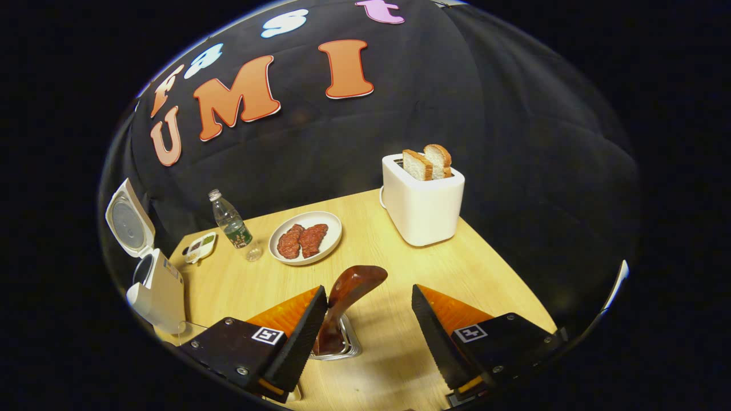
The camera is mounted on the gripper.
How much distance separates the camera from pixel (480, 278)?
26.9 cm
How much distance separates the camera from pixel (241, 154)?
52.7 cm
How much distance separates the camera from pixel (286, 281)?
33.1 cm
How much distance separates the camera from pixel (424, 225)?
33.3 cm
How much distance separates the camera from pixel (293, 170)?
61.0 cm
